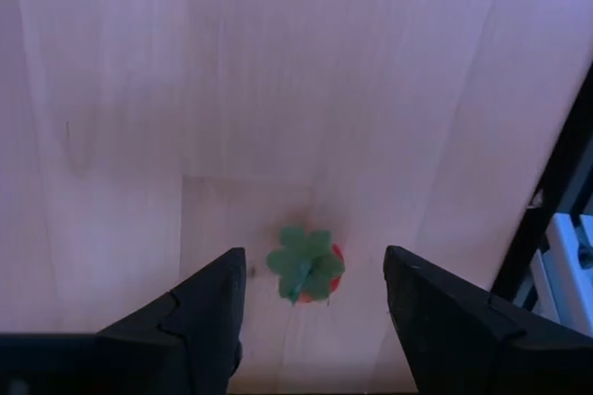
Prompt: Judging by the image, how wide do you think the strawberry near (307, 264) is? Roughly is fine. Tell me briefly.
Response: Roughly 3 cm.

